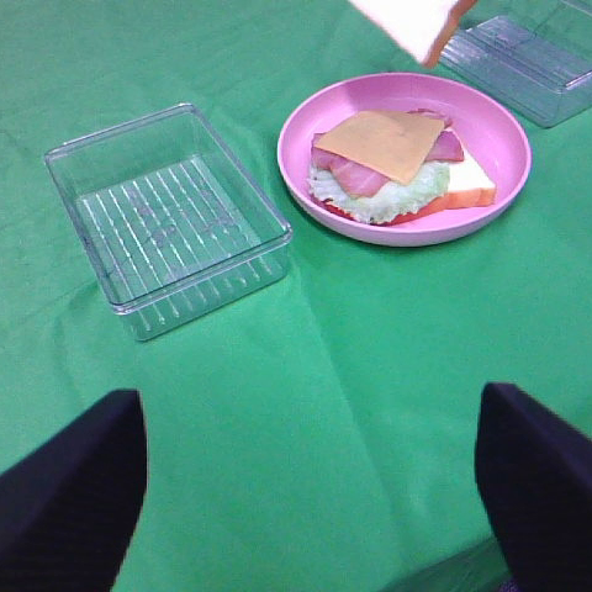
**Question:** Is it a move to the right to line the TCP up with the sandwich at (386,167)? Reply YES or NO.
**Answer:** YES

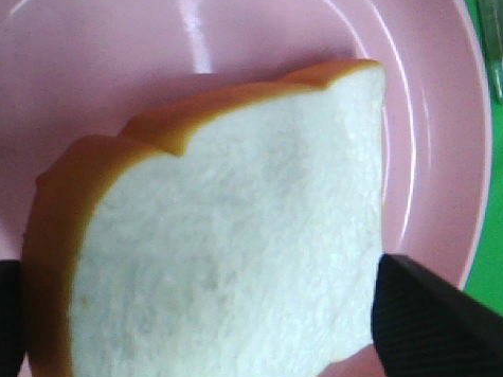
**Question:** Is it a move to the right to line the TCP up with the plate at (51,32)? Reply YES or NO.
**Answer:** NO

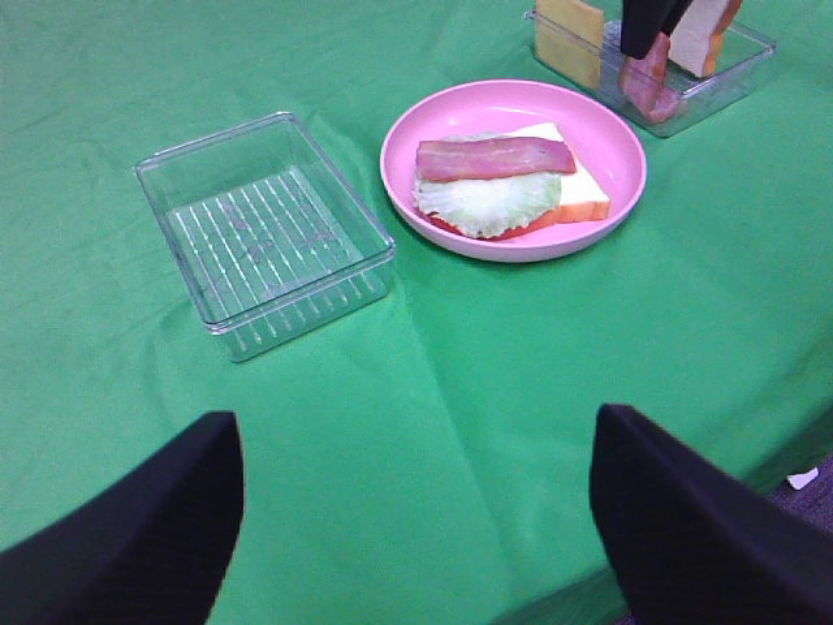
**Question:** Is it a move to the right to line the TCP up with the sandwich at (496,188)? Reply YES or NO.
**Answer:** YES

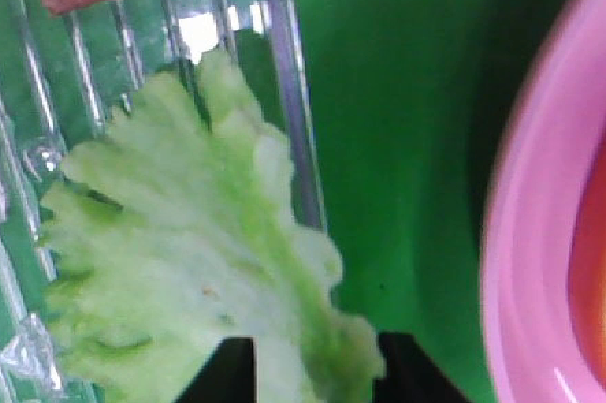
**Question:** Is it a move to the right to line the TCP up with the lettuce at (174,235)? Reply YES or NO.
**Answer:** NO

